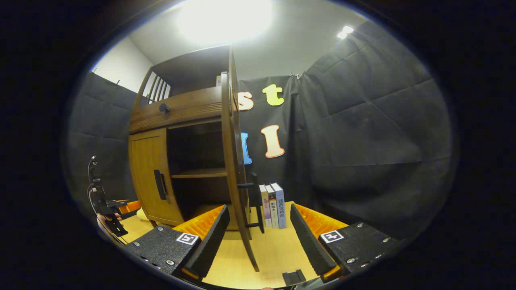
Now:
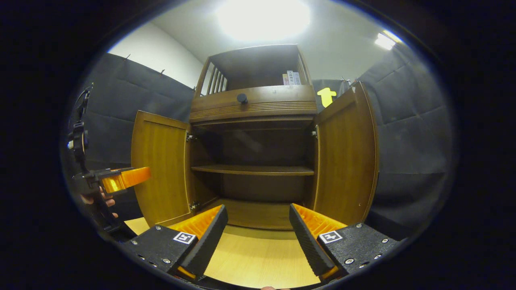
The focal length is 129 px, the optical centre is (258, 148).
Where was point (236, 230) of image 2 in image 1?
hidden
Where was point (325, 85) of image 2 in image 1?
[271, 82]
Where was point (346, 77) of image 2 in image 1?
[295, 72]
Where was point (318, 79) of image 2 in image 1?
[265, 76]
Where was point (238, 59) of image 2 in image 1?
[177, 66]
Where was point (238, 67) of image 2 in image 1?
[178, 73]
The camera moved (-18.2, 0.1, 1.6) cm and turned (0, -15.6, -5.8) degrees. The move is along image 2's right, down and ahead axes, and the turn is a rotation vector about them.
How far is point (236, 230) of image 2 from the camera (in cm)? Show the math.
Same point in image 1: hidden, so can't triangulate
Depth ≈ 54.1 cm
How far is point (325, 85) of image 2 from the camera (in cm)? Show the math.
Same point in image 1: (271, 82)
Lens distortion: too large to triangulate
Depth ≈ 113.0 cm
